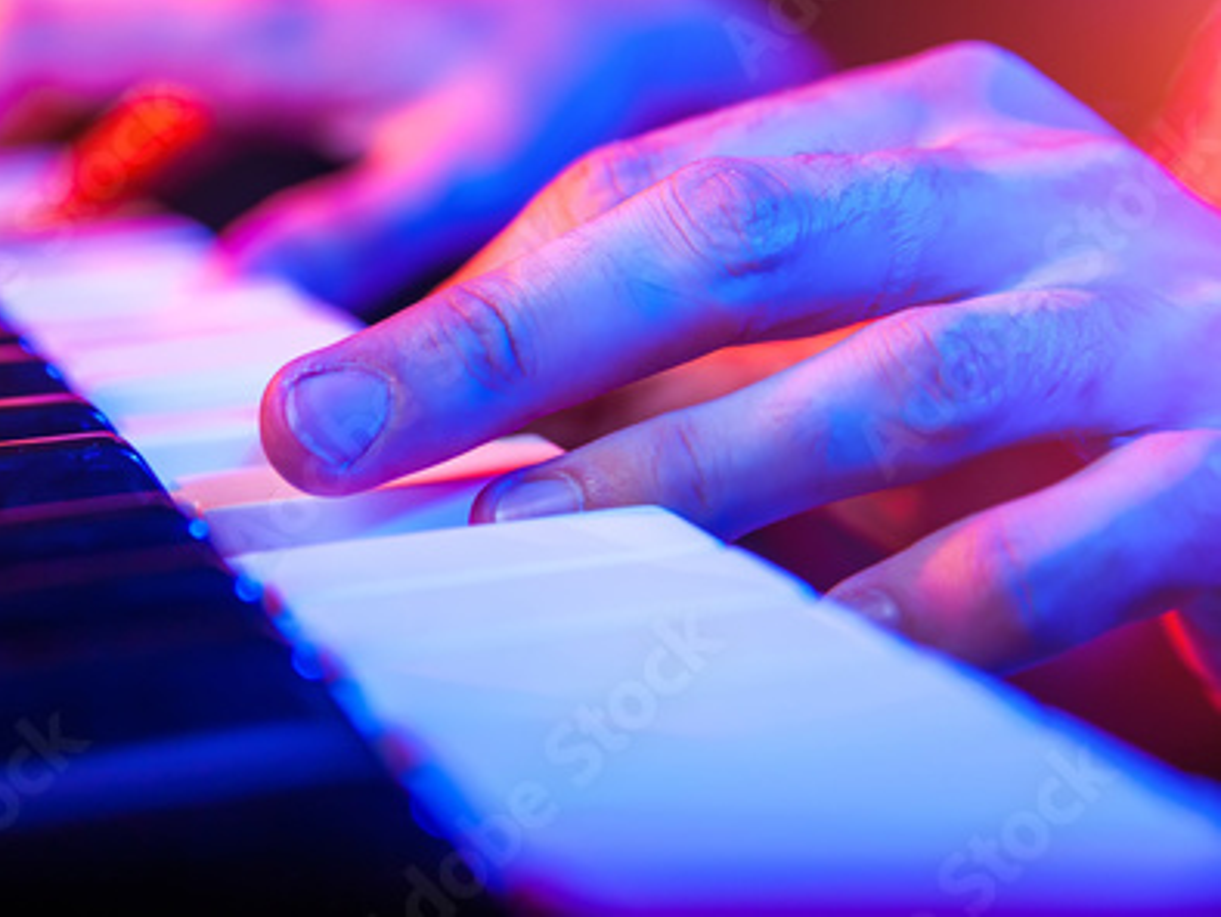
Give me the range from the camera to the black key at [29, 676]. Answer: Roughly 9.8 inches from the viewpoint.
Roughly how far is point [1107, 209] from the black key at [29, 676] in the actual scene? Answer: It's about 8.0 inches.
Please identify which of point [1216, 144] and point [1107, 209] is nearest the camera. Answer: Pretty sure it's point [1107, 209].
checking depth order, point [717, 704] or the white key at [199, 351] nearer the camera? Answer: I'd say point [717, 704].
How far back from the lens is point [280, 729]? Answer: Estimated at 9.5 inches.
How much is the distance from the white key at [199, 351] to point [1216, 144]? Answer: Around 8.1 inches.
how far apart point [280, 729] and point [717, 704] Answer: Close to 2.0 inches.
